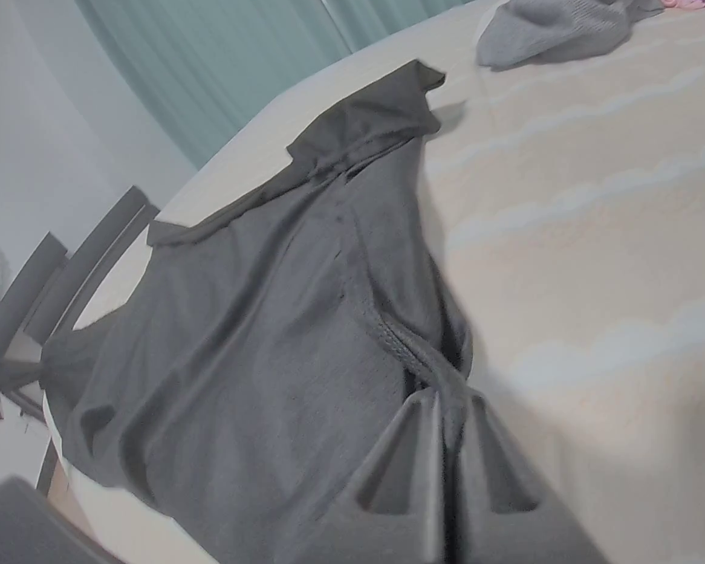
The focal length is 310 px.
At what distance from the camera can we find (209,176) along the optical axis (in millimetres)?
740

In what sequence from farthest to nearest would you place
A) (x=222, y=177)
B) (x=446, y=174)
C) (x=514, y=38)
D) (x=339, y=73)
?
(x=339, y=73), (x=222, y=177), (x=514, y=38), (x=446, y=174)

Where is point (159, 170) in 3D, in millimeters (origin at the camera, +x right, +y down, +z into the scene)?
(-1483, -760, 2165)

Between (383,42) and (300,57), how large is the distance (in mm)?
786

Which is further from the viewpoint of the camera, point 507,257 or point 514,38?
point 514,38

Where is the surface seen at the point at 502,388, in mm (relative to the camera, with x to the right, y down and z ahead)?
(50, 39, 99)

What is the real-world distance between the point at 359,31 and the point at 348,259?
1.618 metres

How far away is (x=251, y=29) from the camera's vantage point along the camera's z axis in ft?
4.566

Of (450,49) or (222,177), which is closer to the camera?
(450,49)

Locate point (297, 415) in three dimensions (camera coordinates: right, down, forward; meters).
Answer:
(-0.024, 0.055, 0.131)

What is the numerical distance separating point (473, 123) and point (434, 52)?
0.336m

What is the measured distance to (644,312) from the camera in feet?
0.253

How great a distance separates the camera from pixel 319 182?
0.283 meters

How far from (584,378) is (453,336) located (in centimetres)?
5.0

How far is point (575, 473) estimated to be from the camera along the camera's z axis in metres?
0.070

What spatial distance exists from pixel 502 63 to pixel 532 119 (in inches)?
4.84

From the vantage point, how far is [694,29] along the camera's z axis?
11.1 cm

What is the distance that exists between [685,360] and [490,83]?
10.98 inches

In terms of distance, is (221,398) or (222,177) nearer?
(221,398)

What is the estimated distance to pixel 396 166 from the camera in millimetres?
212

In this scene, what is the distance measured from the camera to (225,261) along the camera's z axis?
0.285 m

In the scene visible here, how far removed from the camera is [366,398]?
11.5 centimetres

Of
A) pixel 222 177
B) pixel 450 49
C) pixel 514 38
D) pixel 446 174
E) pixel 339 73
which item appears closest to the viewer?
pixel 446 174
